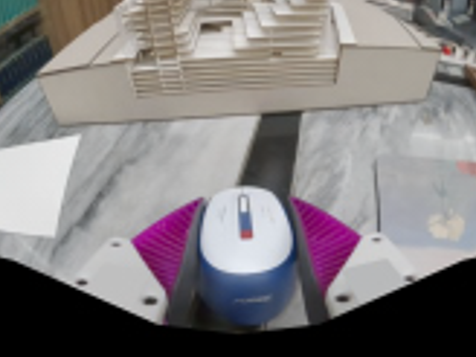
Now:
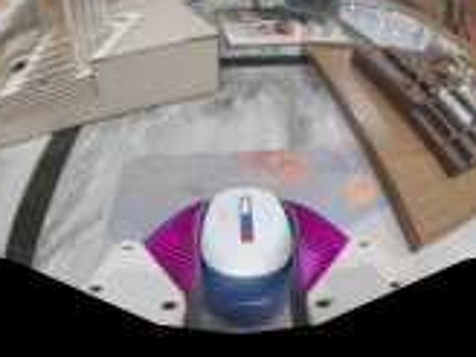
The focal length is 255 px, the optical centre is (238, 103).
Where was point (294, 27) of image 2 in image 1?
[456, 49]
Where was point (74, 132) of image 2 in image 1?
[291, 117]
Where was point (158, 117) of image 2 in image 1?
[384, 117]
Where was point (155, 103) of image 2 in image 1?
[379, 101]
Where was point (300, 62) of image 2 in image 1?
[465, 84]
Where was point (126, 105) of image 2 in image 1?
[354, 99]
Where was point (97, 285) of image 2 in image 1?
on the gripper
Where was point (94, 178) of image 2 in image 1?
[344, 175]
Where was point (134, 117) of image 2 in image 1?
[361, 112]
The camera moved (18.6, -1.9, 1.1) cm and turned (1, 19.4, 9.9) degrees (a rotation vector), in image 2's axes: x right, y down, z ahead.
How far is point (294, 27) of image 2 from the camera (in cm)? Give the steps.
Same point in image 1: (456, 49)
Lens distortion: too large to triangulate
Estimated depth: about 54.8 cm
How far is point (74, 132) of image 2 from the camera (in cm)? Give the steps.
Same point in image 1: (291, 117)
Lens distortion: too large to triangulate
Estimated depth: about 29.0 cm
